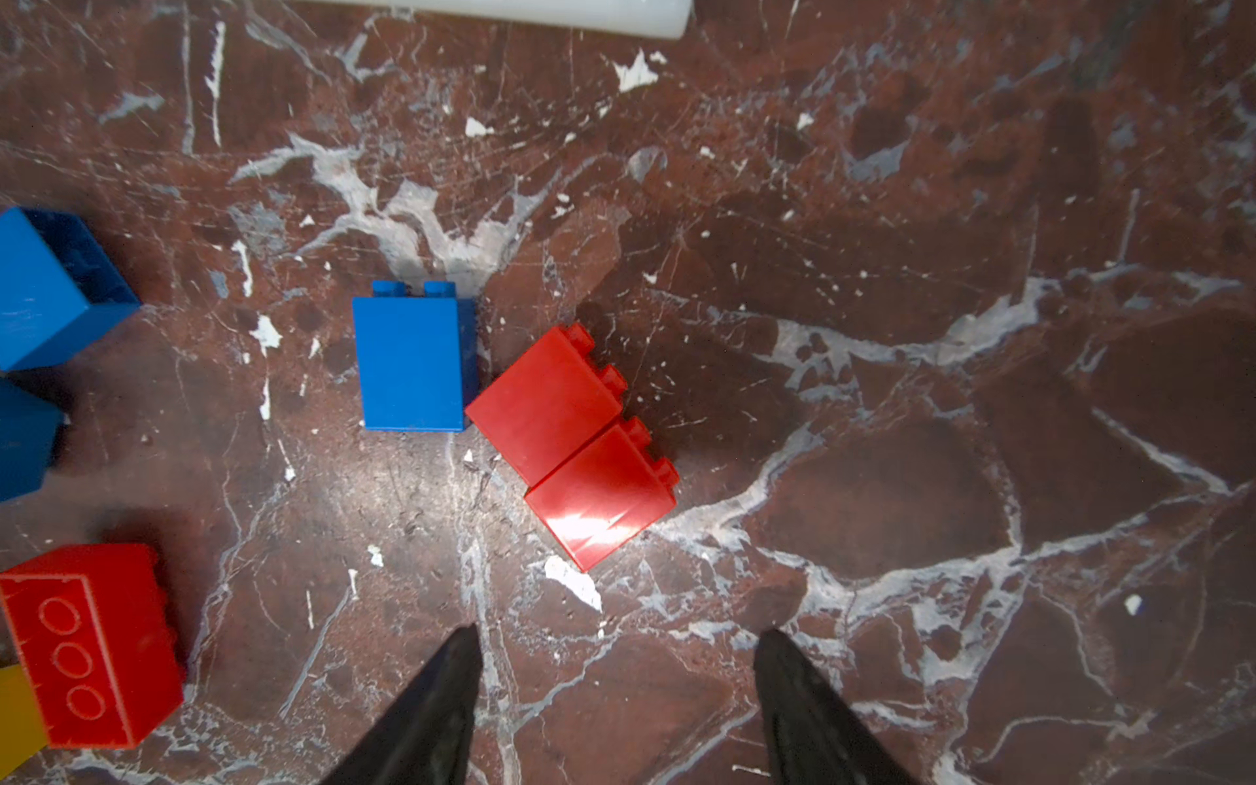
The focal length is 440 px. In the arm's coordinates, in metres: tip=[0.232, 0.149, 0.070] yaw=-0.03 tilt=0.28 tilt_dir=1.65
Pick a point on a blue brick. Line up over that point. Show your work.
Blue brick: at (416, 333)
Going straight down, the gripper lands at: (622, 531)
Offset right in the picture ~ -0.063 m
Offset up in the picture ~ 0.059 m
Picture right, in the arm's axes = (cos(yaw), sin(yaw)) = (cos(-0.03), sin(-0.03)) = (1.000, -0.030)
Picture up, in the arm's axes = (-sin(yaw), cos(yaw)) = (0.030, 1.000)
Move = offset right * picture right + offset up * picture up = -0.063 * (1.000, -0.030) + 0.059 * (0.030, 1.000) = (-0.061, 0.061) m
New position = tip + move = (0.232, 0.149) + (-0.061, 0.061) = (0.171, 0.210) m
Length of the move = sqrt((-0.061)**2 + 0.061**2) = 0.086 m
Lined up before moving (within 0.02 m)? 0.086 >= 0.02, so no
